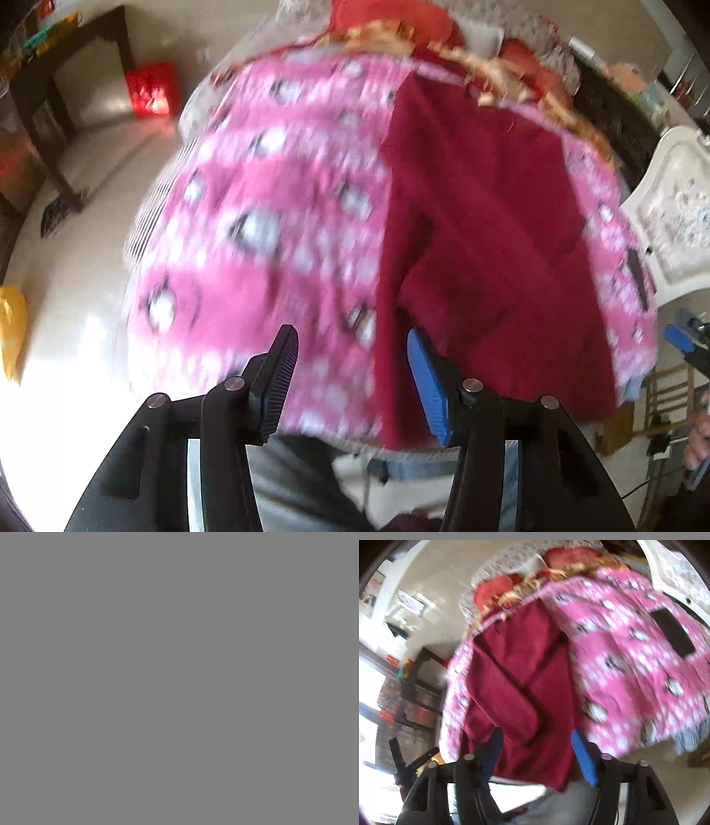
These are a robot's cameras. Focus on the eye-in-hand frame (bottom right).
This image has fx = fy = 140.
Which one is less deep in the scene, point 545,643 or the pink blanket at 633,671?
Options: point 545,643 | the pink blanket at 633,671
the pink blanket at 633,671
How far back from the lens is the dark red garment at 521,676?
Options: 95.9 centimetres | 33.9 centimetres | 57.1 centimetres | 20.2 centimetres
33.9 centimetres
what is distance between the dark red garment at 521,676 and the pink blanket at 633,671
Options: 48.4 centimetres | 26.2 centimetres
26.2 centimetres
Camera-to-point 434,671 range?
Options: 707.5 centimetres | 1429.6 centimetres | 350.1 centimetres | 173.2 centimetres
173.2 centimetres
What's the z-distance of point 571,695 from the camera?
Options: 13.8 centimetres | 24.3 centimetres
24.3 centimetres
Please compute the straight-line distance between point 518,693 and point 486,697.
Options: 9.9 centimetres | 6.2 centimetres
9.9 centimetres
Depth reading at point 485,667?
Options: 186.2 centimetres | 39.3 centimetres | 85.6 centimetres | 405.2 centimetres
39.3 centimetres
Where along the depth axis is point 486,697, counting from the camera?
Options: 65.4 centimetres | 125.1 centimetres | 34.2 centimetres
34.2 centimetres
